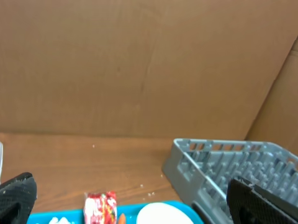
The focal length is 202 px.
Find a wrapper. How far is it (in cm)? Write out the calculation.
Pixel: (101, 207)
Opposite edges: (84, 207), (116, 207)
Apparent span = 116 - 84 = 32 px
True span ≈ 6.5 cm
Distance = focal length * true span / apparent span = 202 * 6.5 / 32 = 41.0 cm
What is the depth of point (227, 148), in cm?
71.9
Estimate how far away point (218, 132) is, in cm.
95.7
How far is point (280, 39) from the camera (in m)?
0.833
